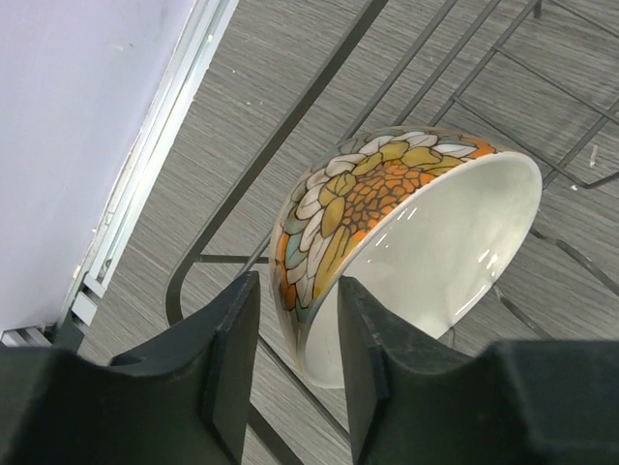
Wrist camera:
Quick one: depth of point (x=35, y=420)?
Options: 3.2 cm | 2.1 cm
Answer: 3.2 cm
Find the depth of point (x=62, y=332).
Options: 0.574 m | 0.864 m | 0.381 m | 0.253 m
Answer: 0.381 m
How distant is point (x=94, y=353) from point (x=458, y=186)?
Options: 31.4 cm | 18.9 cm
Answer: 31.4 cm
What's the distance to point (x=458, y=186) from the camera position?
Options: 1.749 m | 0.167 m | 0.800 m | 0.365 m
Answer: 0.167 m
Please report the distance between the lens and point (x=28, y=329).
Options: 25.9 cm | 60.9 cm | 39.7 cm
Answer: 39.7 cm
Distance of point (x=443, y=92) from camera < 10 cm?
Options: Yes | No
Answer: No
